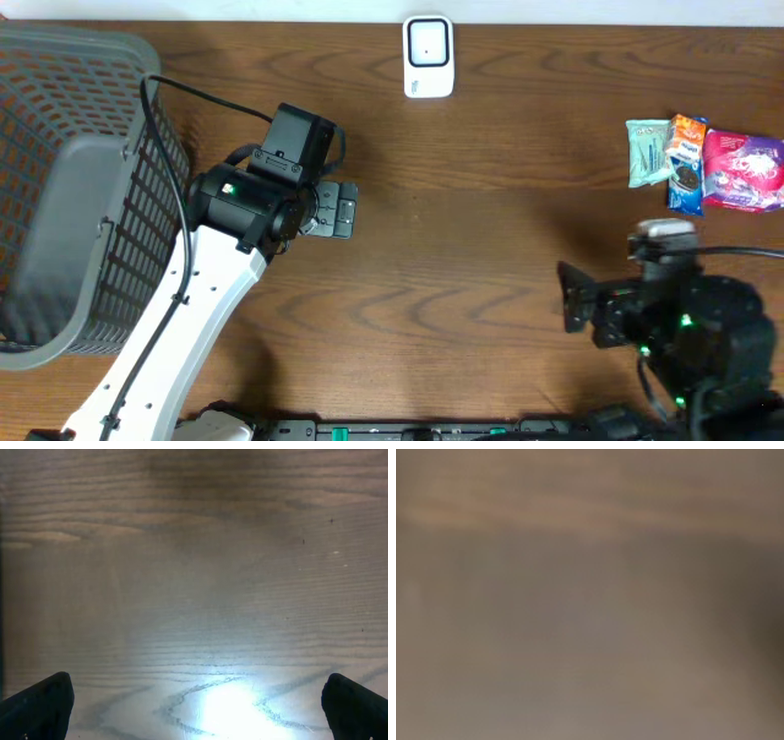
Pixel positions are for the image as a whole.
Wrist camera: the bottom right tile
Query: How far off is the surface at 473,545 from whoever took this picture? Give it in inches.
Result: I'd estimate 18.2 in.
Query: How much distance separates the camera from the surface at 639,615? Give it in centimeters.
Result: The depth is 42.2 cm.
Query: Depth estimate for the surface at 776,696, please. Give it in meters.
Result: About 0.387 m.
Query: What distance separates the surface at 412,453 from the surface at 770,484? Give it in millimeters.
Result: Around 270 mm.
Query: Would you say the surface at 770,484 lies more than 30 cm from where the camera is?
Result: yes
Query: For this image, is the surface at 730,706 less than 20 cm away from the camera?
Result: no
